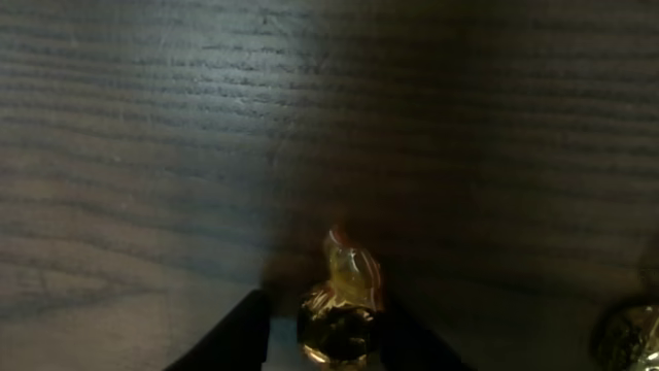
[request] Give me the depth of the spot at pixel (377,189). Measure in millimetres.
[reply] 81 millimetres, roughly.
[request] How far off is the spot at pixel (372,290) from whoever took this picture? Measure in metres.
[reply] I'd estimate 0.078 metres.
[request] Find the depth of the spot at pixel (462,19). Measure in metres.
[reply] 0.070 metres.
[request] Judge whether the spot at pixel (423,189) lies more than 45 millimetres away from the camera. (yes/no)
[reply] yes
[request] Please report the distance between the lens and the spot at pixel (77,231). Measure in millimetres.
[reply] About 90 millimetres from the camera.
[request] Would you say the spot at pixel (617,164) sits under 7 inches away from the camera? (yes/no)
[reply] yes
